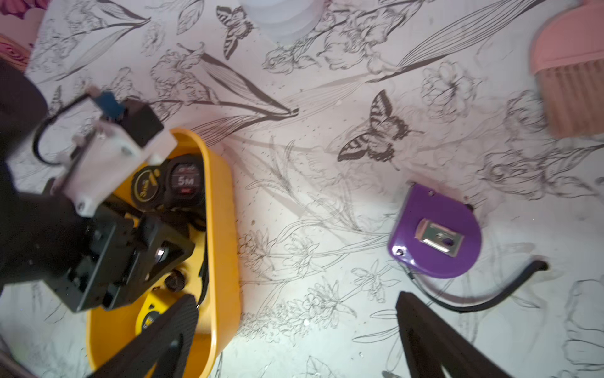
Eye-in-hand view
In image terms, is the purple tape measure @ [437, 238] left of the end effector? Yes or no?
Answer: No
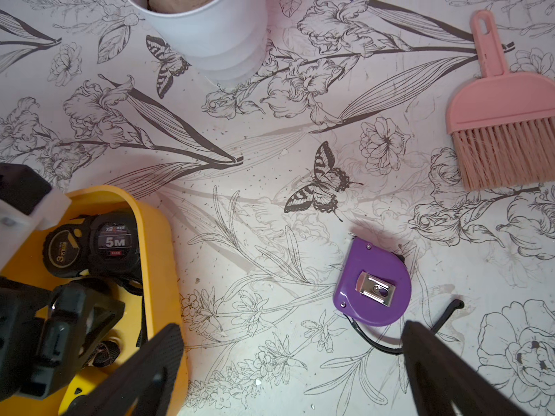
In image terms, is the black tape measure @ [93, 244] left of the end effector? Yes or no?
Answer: Yes
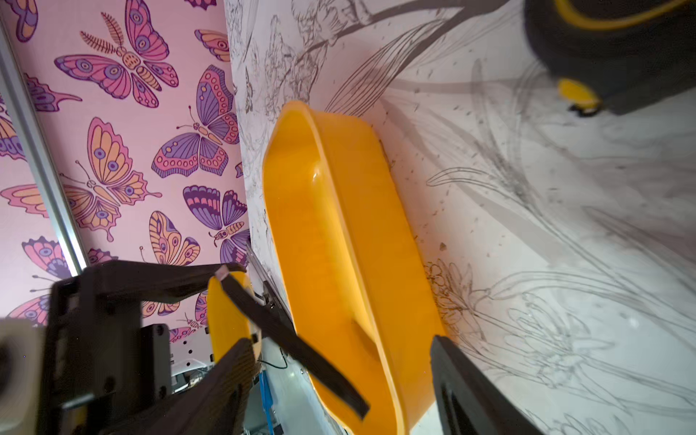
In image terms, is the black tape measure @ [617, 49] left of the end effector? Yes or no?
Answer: No
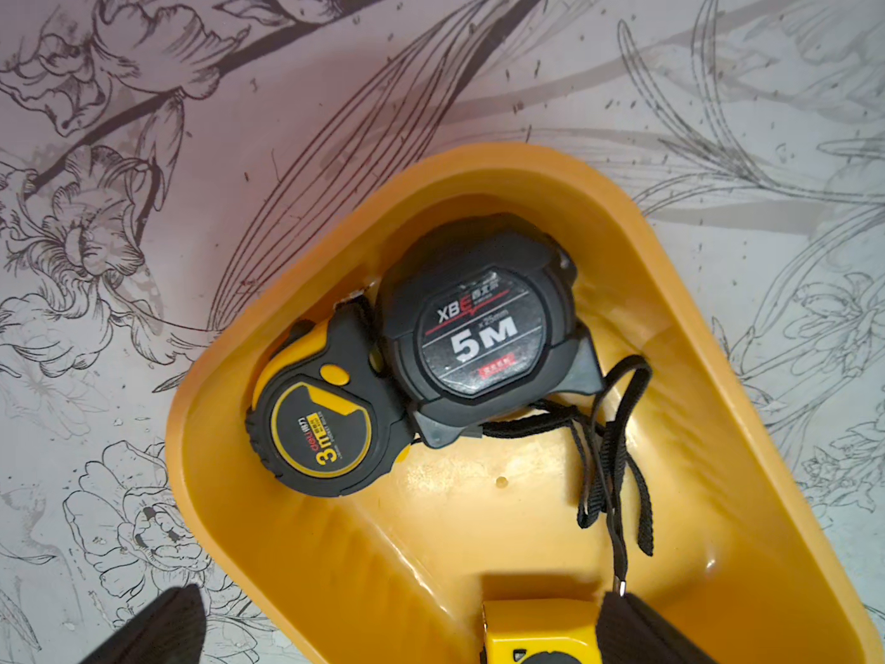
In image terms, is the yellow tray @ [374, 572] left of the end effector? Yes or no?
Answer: Yes
